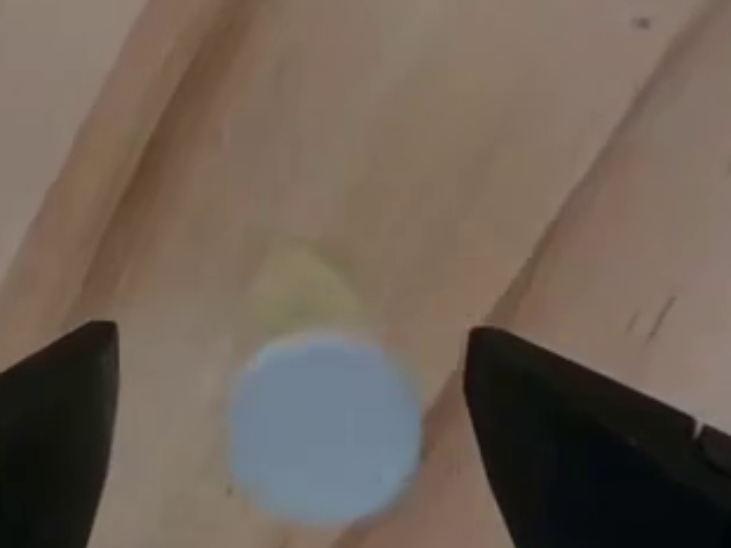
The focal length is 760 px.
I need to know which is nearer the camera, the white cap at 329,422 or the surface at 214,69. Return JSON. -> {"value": "white cap at 329,422"}
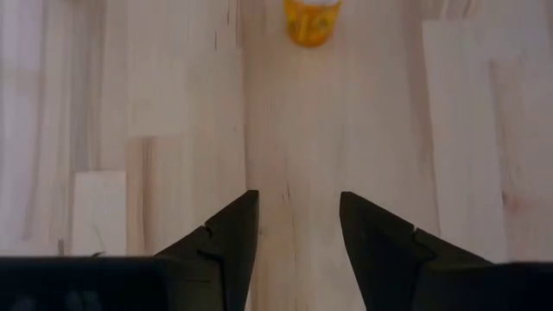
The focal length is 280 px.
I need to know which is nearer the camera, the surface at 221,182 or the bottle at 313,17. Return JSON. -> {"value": "bottle at 313,17"}
